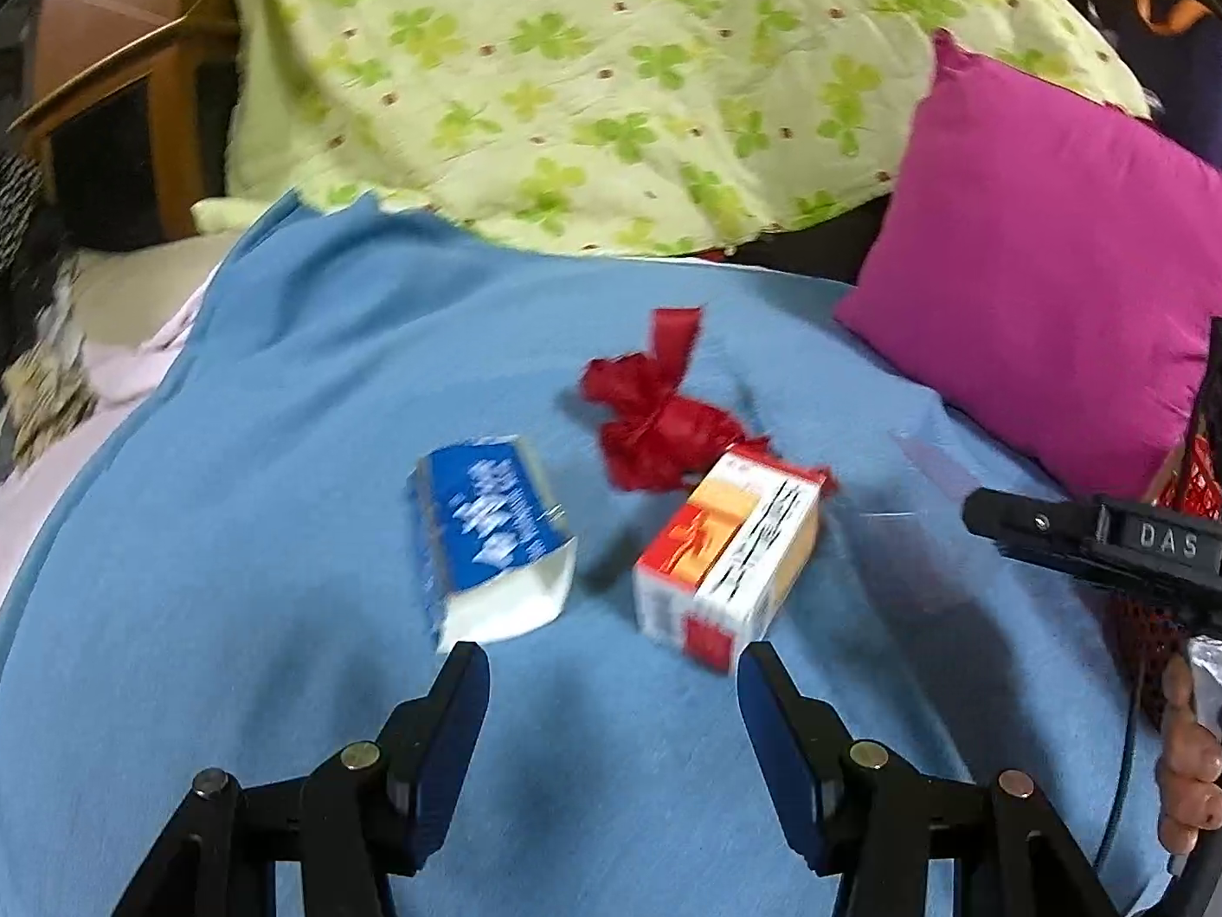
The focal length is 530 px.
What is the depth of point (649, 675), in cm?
21.2
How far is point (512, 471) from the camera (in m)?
0.241
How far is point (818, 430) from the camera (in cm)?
34.2
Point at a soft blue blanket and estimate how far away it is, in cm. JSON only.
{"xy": [264, 442], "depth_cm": 29.7}
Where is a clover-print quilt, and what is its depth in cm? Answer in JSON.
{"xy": [610, 78], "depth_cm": 64.2}
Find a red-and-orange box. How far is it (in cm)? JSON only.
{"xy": [731, 563], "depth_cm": 19.2}
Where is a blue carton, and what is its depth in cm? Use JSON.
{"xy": [489, 545], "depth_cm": 20.8}
